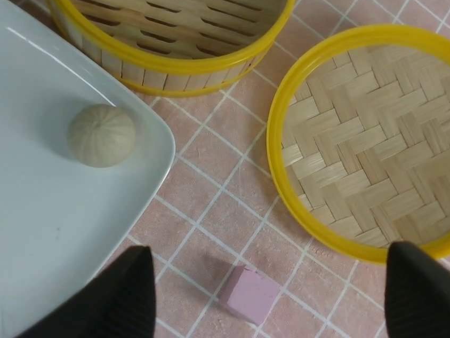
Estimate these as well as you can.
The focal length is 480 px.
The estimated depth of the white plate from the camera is 0.388 meters.
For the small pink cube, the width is 0.043 meters.
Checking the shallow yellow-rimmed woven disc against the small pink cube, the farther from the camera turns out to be the shallow yellow-rimmed woven disc.
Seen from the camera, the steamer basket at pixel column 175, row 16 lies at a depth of 0.446 meters.
